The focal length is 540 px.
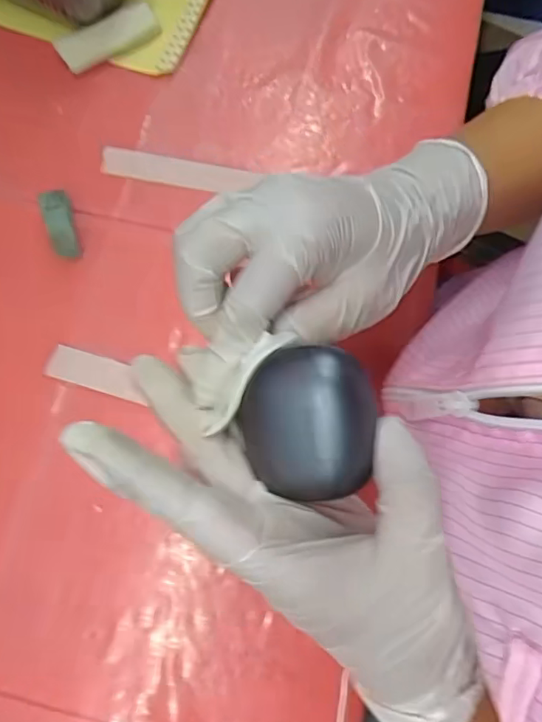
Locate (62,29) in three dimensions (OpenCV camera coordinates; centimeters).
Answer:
(-14.5, -23.1, 38.1)

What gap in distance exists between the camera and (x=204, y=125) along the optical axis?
1.164 ft

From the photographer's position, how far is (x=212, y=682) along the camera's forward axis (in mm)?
268

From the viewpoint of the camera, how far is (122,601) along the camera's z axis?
0.907 ft

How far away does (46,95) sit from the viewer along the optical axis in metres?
0.37

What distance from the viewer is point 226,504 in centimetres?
18.2

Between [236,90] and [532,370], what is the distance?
0.929 ft

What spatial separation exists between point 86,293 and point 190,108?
141mm

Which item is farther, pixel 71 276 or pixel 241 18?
pixel 241 18

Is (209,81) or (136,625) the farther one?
(209,81)

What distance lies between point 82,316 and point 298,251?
18.3cm

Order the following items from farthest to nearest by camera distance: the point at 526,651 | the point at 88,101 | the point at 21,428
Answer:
1. the point at 88,101
2. the point at 21,428
3. the point at 526,651

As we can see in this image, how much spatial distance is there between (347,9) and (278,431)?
1.117 feet

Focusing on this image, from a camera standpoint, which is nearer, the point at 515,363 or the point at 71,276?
the point at 515,363

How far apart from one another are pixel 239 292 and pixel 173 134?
20.4 cm

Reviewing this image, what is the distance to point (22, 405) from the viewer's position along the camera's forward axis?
31.0 cm

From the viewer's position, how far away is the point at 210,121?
35.6 cm

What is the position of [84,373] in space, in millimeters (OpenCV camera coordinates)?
(-107, 7, 312)

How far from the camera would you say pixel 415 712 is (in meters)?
0.19

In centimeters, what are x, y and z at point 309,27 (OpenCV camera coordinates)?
(2.8, -23.5, 38.3)

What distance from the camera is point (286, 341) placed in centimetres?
20.5

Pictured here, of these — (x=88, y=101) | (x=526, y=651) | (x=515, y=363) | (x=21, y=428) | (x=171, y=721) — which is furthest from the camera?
(x=88, y=101)

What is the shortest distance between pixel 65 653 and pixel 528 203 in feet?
1.09
